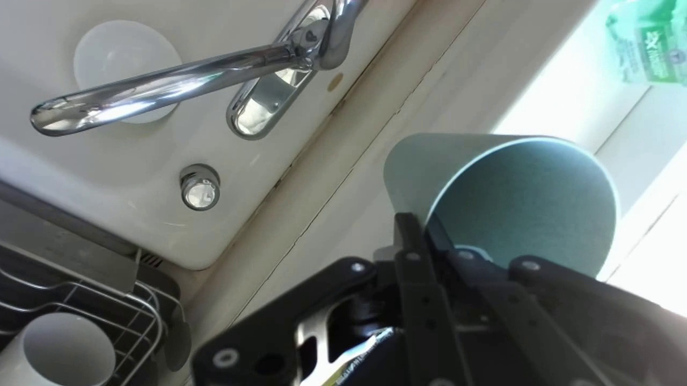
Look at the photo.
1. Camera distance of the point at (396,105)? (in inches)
18.1 inches
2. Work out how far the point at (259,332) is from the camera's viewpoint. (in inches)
3.6 inches
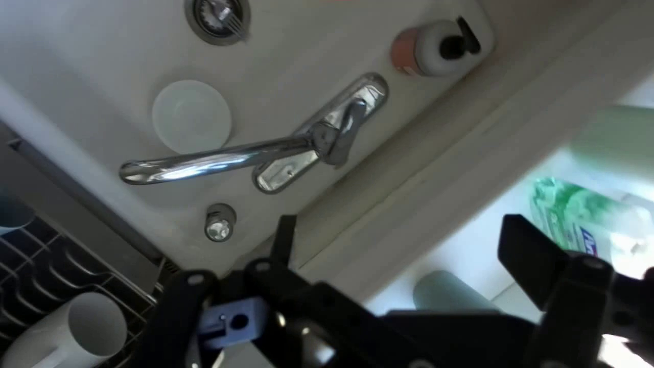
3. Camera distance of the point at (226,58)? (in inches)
27.8 inches
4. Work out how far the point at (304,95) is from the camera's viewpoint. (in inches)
27.6 inches
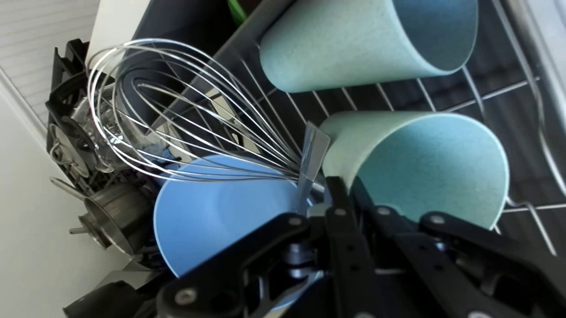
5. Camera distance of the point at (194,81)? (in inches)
9.0 inches
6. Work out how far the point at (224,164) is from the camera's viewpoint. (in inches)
11.4 inches
